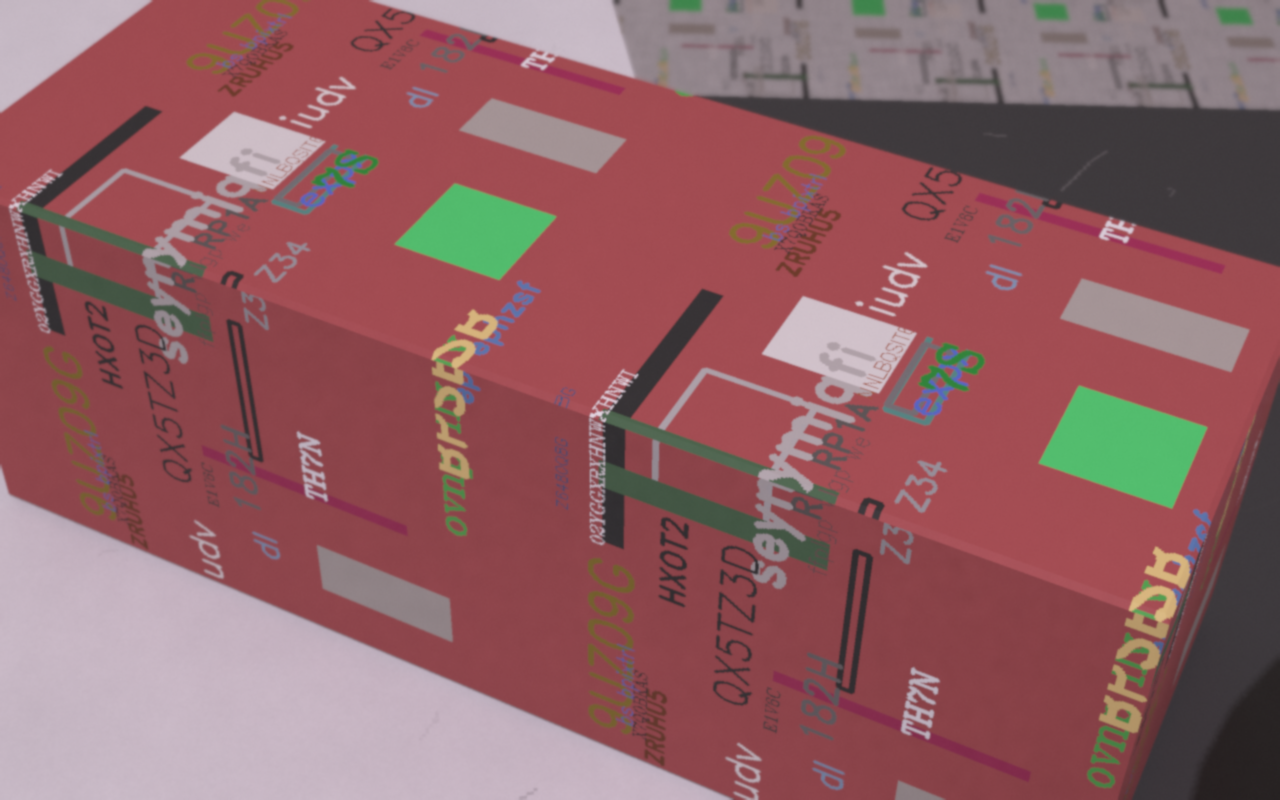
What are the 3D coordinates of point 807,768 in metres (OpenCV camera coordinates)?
(0.024, 0.053, 0.280)

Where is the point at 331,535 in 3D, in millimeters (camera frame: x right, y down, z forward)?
(-47, 21, 300)

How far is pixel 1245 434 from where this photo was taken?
0.255 meters

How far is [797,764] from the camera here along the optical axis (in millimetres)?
280

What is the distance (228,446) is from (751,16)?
73.51 inches

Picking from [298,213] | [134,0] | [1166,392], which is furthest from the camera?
[134,0]

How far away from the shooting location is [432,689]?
308 millimetres

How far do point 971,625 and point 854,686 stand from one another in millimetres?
24

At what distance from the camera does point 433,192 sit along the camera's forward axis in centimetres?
29.0

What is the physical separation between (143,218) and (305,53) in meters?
0.048

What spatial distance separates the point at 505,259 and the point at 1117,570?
0.097m

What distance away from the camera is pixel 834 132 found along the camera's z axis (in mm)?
429

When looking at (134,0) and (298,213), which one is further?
(134,0)

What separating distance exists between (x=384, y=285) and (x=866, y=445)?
0.072 meters

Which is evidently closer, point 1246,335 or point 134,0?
point 1246,335

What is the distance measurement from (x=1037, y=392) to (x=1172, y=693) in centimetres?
7.3

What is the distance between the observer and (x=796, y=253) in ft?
0.920

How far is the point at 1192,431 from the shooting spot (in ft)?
0.833

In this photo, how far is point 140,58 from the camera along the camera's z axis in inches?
12.43

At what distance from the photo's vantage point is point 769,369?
26.2cm

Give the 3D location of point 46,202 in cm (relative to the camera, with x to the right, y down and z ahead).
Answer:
(-8.7, -2.9, 28.7)

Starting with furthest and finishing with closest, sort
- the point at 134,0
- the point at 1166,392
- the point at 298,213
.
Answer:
the point at 134,0 → the point at 298,213 → the point at 1166,392
